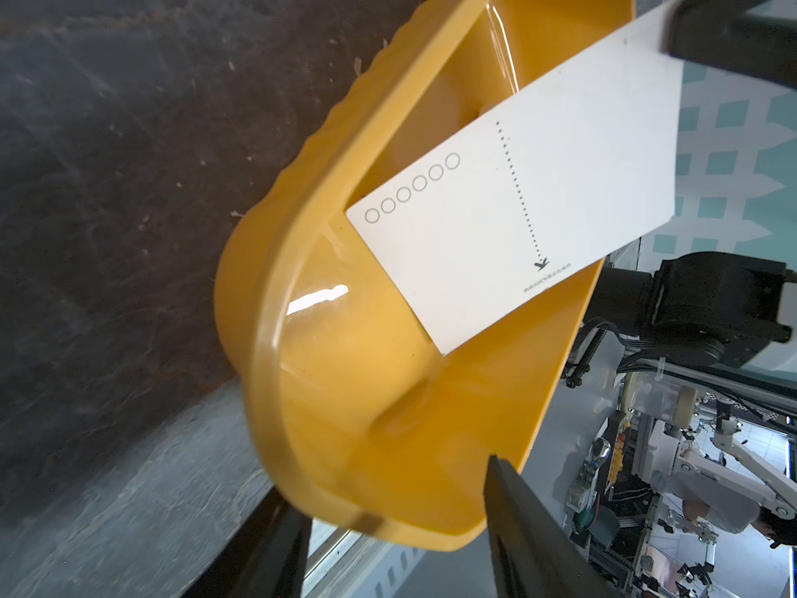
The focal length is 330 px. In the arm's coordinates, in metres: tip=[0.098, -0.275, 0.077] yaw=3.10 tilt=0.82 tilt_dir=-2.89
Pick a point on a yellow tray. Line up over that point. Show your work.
Yellow tray: at (380, 422)
Going straight down, the gripper lands at: (289, 394)
Gap right in the image ≈ 0.043 m
Gap up in the image ≈ -0.029 m
Image right, in the arm's axes = (cos(yaw), sin(yaw)) = (cos(3.10), sin(3.10)) = (-0.999, 0.042)
Image up, in the arm's axes = (-sin(yaw), cos(yaw)) = (-0.042, -0.999)
Move = gap right · image right + gap up · image up = 0.043 · (-0.999, 0.042) + (-0.029) · (-0.042, -0.999) = (-0.042, 0.031) m
New position = tip + move = (0.098, -0.275) + (-0.042, 0.031) = (0.056, -0.244) m
Distance to move = √((-0.042)² + 0.031²) = 0.052 m
Lined up already (within 0.02 m)? 0.052 ≥ 0.02, so no
